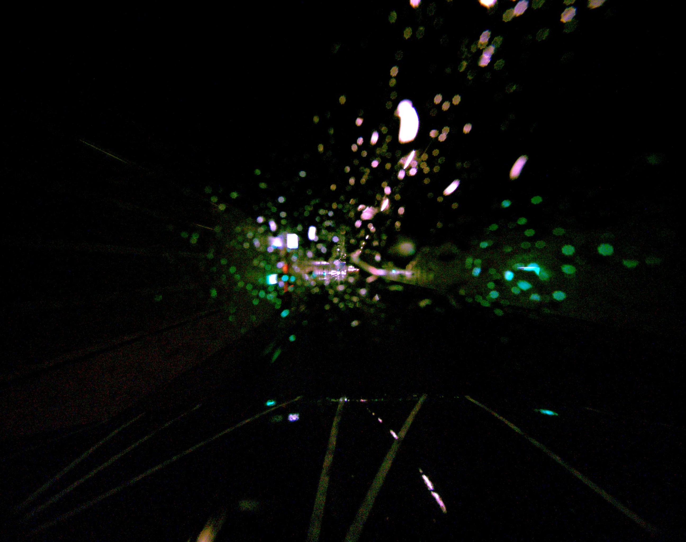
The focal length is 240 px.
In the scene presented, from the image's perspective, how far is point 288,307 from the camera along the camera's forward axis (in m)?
10.5

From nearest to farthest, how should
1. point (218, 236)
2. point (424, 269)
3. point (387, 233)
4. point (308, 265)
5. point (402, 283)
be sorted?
point (218, 236), point (308, 265), point (424, 269), point (387, 233), point (402, 283)

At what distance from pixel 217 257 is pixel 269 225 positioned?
11.8 ft

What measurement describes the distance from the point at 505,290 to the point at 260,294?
9.13 meters

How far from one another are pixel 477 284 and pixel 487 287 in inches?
34.8

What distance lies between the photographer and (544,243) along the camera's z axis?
7.52 meters

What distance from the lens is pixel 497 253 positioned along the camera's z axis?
32.6ft

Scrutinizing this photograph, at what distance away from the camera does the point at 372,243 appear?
31.3 metres

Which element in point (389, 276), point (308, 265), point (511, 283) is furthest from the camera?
point (389, 276)

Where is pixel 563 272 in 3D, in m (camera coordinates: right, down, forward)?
(6.28, -0.03, 6.91)

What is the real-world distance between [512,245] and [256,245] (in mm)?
9045

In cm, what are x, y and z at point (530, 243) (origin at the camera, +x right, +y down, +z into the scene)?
(628, -100, 814)

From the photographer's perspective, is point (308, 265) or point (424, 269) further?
point (424, 269)

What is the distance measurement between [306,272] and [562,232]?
491 inches

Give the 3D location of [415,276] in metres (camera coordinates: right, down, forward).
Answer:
(6.62, 0.22, 22.42)

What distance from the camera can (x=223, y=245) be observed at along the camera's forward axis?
499 centimetres

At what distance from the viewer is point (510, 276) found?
9169mm

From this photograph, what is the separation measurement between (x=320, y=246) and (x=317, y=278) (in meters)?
4.99

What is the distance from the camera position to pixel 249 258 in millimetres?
6332

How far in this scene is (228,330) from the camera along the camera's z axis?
515 centimetres

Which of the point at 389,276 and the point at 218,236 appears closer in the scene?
the point at 218,236

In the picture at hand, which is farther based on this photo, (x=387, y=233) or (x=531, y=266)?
(x=387, y=233)

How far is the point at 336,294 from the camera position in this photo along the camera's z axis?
17.0 metres
